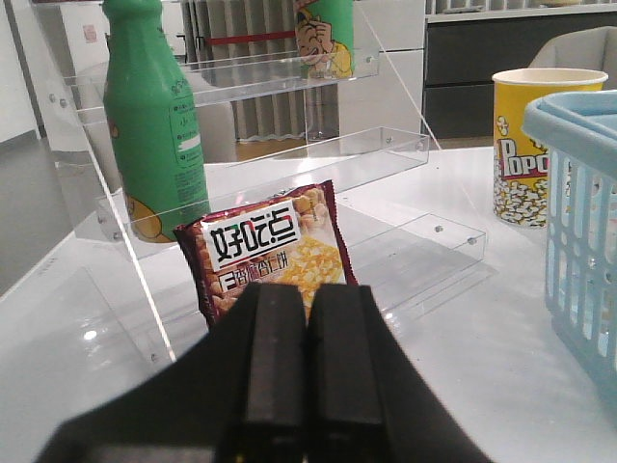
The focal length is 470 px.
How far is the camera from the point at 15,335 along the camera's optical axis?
448mm

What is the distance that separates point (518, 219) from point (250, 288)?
0.550 metres

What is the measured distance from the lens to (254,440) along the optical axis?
0.073 metres

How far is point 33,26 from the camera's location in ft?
1.330

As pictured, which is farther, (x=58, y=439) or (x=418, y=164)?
(x=418, y=164)

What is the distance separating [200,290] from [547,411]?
0.844 feet

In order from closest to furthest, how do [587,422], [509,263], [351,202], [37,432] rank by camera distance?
1. [587,422]
2. [37,432]
3. [509,263]
4. [351,202]

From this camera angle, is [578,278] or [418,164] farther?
[418,164]

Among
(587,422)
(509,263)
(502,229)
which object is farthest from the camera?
(502,229)

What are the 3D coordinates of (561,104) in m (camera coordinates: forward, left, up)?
(0.382, -0.202, 0.085)

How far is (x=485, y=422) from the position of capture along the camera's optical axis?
1.055 ft

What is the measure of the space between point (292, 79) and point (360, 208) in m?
0.250

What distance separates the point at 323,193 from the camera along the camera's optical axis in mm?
408

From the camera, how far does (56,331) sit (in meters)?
0.452

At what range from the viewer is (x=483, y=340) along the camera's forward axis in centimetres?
40.0

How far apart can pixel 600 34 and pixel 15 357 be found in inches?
70.20

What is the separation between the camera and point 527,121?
35.2 centimetres

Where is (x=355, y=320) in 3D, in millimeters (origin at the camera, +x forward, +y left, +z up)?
(98, -10, -23)

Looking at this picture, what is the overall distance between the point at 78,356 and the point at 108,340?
0.028 meters

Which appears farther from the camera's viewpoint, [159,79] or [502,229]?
[502,229]

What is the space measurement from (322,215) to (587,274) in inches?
7.91

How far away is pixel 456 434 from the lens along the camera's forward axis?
0.072 m

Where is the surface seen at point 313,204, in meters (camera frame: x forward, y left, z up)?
(0.400, -0.004, 0.005)
